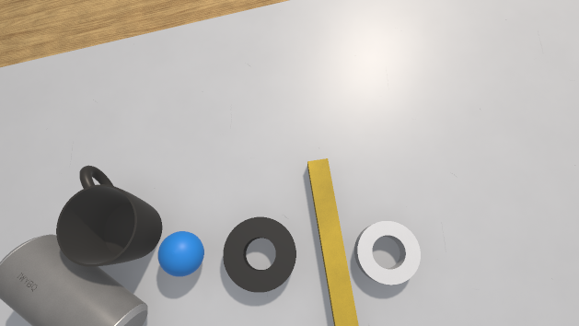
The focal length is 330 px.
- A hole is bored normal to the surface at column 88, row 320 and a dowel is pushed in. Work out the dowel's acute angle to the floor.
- 73 deg.
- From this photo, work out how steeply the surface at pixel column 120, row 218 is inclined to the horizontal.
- 0 deg.
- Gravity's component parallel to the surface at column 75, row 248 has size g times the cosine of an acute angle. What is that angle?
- 2 deg.
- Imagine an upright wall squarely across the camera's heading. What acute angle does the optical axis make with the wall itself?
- 16 deg.
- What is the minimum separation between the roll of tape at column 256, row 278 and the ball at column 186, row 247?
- 0.7 inches.
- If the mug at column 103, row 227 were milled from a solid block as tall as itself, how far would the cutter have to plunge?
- 2.4 inches.
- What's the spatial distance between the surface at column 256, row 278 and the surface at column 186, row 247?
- 2.9 inches.
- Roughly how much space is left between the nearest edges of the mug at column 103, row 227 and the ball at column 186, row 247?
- 0.4 inches.
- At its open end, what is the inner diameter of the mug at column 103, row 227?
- 2.6 inches.
